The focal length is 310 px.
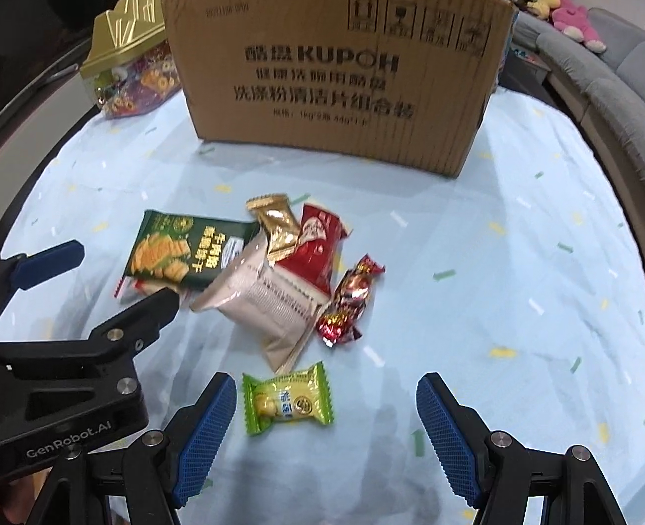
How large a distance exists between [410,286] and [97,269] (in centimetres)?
22.8

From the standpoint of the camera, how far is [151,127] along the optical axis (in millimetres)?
293

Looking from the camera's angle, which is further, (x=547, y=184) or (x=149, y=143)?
(x=149, y=143)

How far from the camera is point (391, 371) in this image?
150 millimetres

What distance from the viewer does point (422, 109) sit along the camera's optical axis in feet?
0.595

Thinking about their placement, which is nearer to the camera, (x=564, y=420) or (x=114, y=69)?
(x=564, y=420)

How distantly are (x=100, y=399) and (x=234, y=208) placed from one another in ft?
0.543

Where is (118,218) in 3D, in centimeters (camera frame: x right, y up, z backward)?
(-17.3, 4.1, -21.7)

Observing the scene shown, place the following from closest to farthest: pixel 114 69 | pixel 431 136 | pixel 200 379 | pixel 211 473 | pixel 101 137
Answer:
pixel 211 473
pixel 200 379
pixel 431 136
pixel 114 69
pixel 101 137

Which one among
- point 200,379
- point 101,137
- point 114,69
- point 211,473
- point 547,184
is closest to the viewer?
point 211,473

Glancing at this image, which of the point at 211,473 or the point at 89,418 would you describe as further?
the point at 211,473

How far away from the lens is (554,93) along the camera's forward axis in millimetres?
1103

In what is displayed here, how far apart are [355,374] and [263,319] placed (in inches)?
2.20

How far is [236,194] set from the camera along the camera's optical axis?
221 mm

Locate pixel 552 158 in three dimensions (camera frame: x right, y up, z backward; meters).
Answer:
(0.251, 0.122, -0.254)

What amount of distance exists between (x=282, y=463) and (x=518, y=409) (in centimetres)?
13.2

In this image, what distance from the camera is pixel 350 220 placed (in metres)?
0.204

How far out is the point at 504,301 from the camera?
0.169m

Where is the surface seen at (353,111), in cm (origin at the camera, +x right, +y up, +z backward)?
(2.1, 10.8, -20.0)

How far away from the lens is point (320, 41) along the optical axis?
15.8 centimetres

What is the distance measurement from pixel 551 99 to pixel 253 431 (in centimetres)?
62.7

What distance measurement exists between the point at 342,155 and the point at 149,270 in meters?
0.169

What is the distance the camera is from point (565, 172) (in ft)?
0.799
